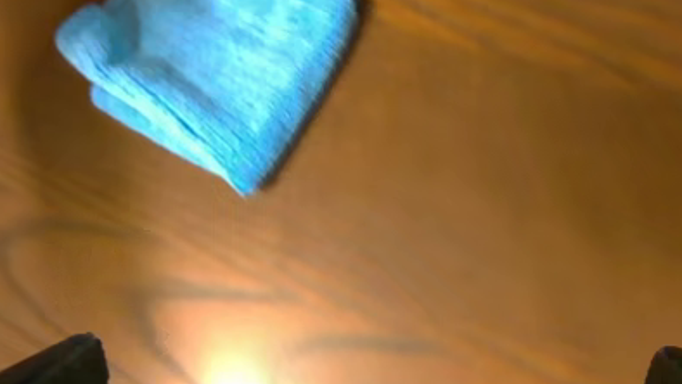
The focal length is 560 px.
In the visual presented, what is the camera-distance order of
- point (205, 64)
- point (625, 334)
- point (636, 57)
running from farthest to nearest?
1. point (205, 64)
2. point (636, 57)
3. point (625, 334)

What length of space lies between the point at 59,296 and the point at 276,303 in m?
0.145

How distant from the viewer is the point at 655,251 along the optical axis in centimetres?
30.3

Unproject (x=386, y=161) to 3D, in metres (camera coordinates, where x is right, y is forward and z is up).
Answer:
(0.028, 0.344, 0.019)

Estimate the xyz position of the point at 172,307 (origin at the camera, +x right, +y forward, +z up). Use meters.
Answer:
(-0.104, 0.354, -0.071)

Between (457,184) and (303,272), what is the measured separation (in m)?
0.106

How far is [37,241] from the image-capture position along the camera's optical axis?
0.382 metres

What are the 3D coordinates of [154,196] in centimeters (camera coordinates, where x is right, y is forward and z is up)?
(-12.0, 37.1, -0.3)

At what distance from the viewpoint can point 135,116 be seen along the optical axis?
36.3cm

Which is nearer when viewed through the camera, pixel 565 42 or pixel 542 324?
pixel 542 324

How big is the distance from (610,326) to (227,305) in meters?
0.221

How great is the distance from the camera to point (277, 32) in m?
0.354

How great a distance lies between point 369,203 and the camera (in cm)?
34.1

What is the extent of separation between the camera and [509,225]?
0.321m

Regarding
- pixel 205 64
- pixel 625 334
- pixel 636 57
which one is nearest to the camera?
pixel 625 334

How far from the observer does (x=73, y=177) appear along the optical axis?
15.18 inches

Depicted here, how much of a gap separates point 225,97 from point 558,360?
24.7 centimetres

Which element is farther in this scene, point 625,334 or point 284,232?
point 284,232

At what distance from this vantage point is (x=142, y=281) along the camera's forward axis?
36.1 centimetres

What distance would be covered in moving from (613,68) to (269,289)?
0.246m

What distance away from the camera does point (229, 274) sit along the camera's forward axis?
350 millimetres

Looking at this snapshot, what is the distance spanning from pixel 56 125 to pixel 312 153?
0.185 metres

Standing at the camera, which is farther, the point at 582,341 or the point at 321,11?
the point at 321,11
